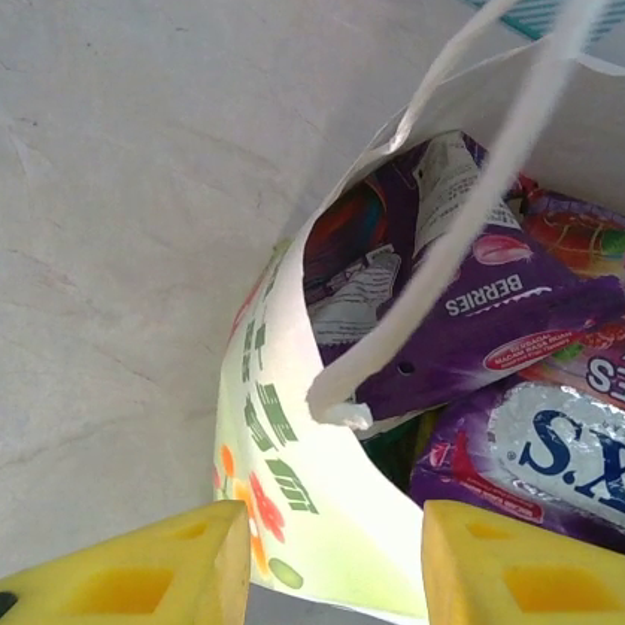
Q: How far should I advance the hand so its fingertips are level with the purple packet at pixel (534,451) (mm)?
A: around 62mm
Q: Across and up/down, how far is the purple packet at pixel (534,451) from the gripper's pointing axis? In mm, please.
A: right: 56mm, then down: 35mm
